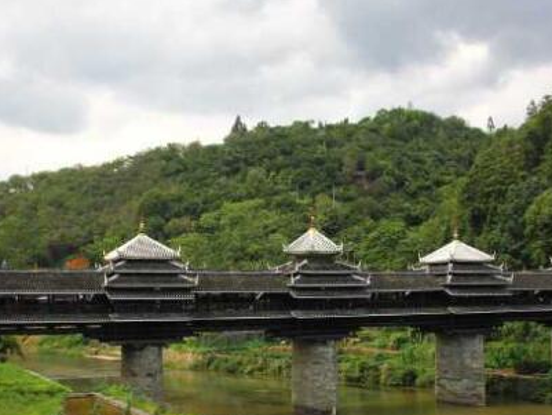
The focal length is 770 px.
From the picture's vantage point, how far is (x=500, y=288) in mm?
42362

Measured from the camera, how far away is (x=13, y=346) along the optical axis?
41.9 metres

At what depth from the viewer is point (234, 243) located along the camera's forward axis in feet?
252

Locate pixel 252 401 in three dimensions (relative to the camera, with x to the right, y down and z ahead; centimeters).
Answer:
(-128, 1050, 4176)

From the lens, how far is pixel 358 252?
2852 inches

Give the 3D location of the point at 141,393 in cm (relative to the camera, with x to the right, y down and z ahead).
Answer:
(-597, 822, 3385)

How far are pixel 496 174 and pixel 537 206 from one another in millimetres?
9668

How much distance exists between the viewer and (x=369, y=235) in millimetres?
75014

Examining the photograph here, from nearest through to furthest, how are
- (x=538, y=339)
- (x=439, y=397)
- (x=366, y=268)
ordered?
(x=439, y=397), (x=538, y=339), (x=366, y=268)

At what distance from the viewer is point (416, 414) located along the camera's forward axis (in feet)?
123

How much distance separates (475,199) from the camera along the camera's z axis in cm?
6821

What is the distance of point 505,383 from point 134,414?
77.1 ft

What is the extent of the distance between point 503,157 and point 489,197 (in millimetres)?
5636

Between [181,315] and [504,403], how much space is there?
18059 mm

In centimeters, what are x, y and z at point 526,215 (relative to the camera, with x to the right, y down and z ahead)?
(1861, 62, 5855)

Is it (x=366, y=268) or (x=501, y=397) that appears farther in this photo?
(x=366, y=268)

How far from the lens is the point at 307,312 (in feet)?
122

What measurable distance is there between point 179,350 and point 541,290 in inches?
1276

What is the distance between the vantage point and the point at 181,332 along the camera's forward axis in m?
35.6

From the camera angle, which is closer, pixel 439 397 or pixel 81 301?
pixel 81 301

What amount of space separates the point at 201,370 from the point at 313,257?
2522 cm

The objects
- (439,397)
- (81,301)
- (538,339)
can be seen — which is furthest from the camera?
(538,339)

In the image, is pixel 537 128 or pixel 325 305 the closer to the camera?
pixel 325 305
